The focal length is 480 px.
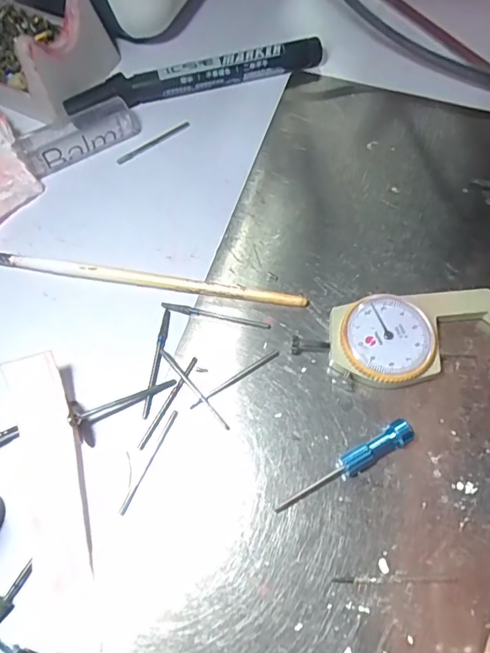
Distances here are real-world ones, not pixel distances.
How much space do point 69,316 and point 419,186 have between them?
0.182 metres

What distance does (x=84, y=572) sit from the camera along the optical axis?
0.174 meters

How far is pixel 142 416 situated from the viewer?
0.199 meters

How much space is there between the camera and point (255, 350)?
0.682 ft

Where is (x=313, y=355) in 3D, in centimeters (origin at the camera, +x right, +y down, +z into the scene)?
(2.9, 1.2, 20.6)

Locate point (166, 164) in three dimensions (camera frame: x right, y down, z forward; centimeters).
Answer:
(-4.1, -8.5, 25.3)

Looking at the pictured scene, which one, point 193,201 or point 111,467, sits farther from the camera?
point 193,201

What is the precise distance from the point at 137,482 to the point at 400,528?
3.99 inches

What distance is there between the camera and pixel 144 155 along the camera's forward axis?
0.254 meters

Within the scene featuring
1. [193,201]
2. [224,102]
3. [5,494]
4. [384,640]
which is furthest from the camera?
[224,102]

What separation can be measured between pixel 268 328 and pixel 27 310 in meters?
0.111

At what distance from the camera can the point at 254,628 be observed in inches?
6.62

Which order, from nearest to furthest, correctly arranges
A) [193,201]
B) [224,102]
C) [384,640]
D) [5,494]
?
1. [384,640]
2. [5,494]
3. [193,201]
4. [224,102]

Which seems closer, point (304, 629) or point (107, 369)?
point (304, 629)

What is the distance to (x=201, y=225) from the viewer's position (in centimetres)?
23.7

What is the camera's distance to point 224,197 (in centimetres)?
24.3

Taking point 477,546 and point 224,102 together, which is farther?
point 224,102

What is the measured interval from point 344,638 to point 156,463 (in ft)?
0.298

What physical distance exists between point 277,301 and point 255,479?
77mm

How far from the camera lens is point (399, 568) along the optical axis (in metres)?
0.173

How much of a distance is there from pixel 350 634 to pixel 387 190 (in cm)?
19.4

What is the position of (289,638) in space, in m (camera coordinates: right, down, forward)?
(0.015, 0.108, 0.166)

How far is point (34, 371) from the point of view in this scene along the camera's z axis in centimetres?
19.1
